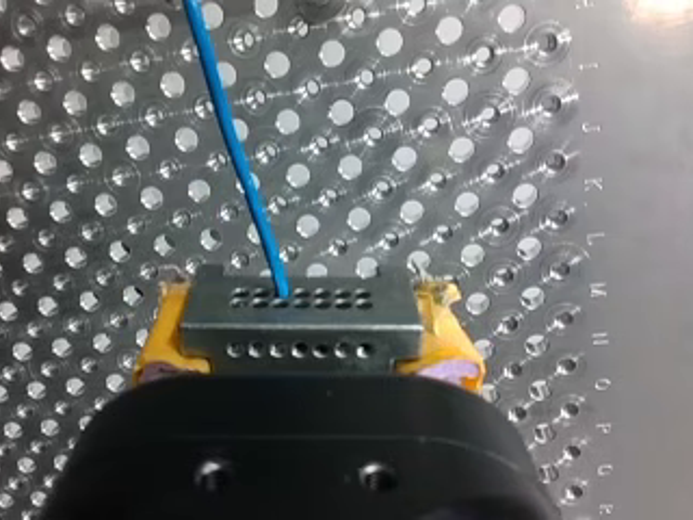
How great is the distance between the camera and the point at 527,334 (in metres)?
0.260

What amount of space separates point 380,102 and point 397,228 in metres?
0.047

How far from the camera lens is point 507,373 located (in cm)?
26.8

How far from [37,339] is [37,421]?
45 millimetres

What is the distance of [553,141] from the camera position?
23.5 centimetres

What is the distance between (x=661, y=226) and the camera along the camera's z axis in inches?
9.49

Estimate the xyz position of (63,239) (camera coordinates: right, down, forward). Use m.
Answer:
(-0.119, -0.009, 0.265)

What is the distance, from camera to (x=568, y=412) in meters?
0.271

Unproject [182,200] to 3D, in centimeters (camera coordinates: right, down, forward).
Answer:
(-6.5, -2.4, 25.5)

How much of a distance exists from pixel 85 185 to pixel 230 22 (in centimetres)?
8.8

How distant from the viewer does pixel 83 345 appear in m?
0.282

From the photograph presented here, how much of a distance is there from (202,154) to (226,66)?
35 mm

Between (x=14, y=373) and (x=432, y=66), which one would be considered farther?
(x=14, y=373)

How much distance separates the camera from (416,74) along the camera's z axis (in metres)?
0.231

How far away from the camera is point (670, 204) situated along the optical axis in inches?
9.38

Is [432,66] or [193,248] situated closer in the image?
[432,66]

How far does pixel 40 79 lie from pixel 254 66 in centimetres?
8.5

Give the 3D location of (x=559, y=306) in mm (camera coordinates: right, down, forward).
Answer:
(81, 18, 255)

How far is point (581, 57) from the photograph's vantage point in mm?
224

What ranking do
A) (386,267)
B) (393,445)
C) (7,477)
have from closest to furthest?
(393,445) < (386,267) < (7,477)

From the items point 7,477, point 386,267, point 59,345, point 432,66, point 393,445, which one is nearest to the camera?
point 393,445

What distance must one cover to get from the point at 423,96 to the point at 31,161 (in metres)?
0.157

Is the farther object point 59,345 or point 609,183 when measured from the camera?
point 59,345
